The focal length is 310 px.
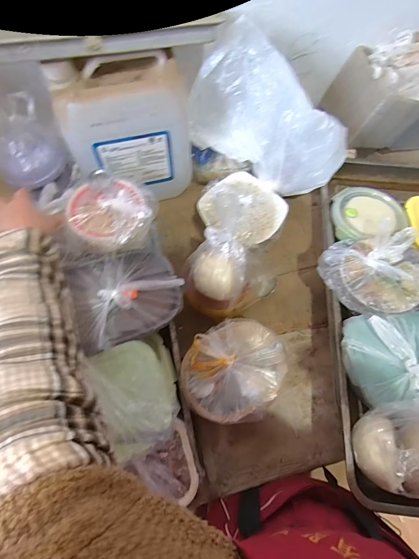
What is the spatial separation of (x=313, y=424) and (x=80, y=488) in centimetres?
47.0

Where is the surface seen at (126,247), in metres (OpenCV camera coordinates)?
(-0.143, -0.056, 0.540)

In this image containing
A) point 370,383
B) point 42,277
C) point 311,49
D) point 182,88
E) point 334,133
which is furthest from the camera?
point 311,49

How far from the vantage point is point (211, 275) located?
1.740 feet

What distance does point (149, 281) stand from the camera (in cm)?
49.3

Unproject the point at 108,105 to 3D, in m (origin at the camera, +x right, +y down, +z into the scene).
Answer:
(-0.155, -0.267, 0.479)

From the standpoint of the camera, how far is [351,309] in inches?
21.25

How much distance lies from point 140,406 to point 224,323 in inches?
7.93

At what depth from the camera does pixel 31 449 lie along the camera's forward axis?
0.200 m

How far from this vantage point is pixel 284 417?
56.2 cm

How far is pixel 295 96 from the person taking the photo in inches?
21.16

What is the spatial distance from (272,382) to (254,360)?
0.042 metres

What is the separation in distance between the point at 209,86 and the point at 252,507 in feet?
2.231

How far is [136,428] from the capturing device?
41.0 centimetres

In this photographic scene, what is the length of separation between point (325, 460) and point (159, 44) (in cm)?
72.9

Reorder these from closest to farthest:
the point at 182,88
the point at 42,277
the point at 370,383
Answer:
the point at 42,277 < the point at 370,383 < the point at 182,88

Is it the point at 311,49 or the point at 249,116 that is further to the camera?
the point at 311,49

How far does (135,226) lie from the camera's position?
50.2cm

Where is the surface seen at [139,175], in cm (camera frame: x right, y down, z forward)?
(-13.8, -20.5, 61.3)

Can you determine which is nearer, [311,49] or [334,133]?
[334,133]

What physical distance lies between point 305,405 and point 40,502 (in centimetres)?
48.9

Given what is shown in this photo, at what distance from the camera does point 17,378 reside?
24.0 cm
